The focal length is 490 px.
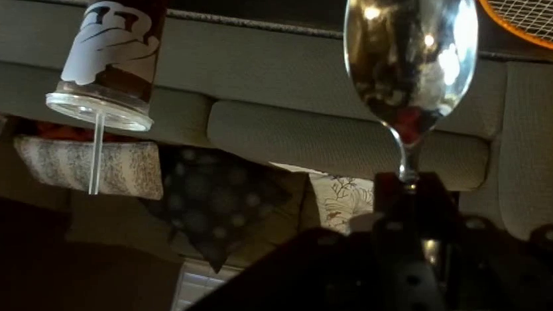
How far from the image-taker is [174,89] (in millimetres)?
1345

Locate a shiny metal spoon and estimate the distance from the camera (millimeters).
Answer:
(412, 20), 140 millimeters

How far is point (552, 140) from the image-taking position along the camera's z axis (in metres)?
1.127

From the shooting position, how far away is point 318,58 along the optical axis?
1219 millimetres

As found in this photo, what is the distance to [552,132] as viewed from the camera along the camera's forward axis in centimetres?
112.6

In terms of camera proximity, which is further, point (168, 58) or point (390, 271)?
point (168, 58)

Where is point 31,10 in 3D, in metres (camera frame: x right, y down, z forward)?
(-0.693, -0.413, 1.449)

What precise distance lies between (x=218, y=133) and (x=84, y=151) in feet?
1.604

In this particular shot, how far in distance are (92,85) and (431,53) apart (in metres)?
0.325

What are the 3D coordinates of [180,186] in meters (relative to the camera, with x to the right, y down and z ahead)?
(-0.313, 0.102, 1.635)

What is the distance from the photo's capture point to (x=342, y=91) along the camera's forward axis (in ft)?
3.923

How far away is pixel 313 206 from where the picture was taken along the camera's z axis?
66.15 inches

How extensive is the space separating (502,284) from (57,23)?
1.526 metres

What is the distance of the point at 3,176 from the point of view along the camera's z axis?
166.9 cm

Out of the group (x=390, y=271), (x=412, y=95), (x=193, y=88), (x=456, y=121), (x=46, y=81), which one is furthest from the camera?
(x=46, y=81)

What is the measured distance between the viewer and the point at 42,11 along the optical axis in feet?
4.721

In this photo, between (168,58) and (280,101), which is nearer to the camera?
(280,101)

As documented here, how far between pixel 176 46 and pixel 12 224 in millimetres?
1049
